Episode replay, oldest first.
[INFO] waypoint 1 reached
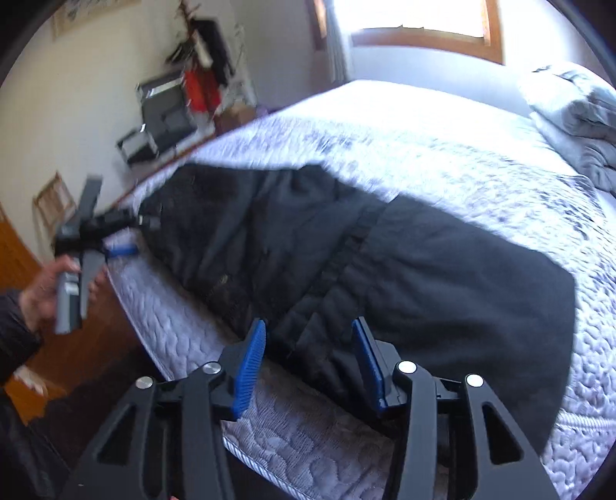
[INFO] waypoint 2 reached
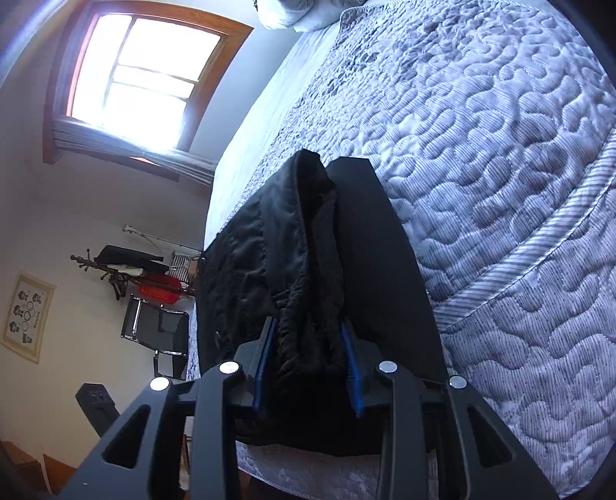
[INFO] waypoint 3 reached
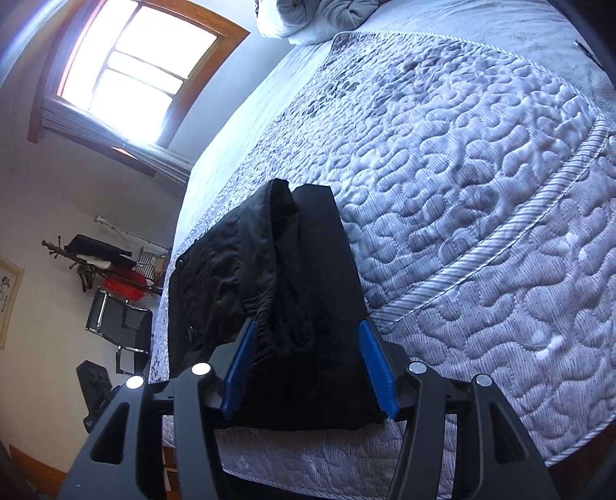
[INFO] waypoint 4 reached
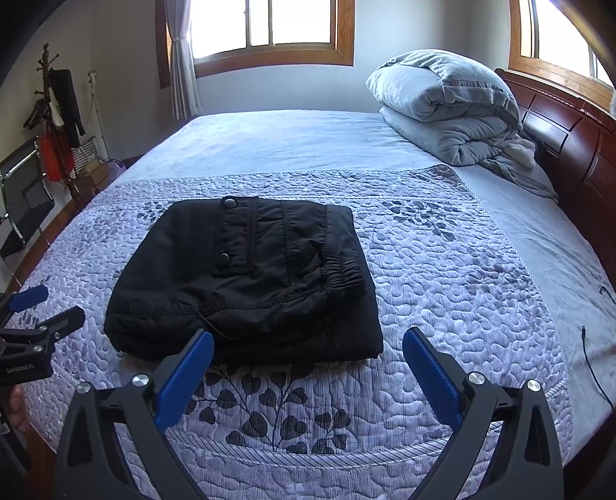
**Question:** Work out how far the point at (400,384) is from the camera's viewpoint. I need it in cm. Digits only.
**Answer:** 22.6

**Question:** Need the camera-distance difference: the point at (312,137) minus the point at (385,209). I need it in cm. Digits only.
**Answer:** 38.4

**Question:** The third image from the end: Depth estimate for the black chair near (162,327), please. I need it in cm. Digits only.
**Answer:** 188.1

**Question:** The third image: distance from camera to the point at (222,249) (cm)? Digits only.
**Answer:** 19.5

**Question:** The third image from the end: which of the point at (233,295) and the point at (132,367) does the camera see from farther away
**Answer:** point at (132,367)

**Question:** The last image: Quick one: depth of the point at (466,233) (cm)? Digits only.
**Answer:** 40.4

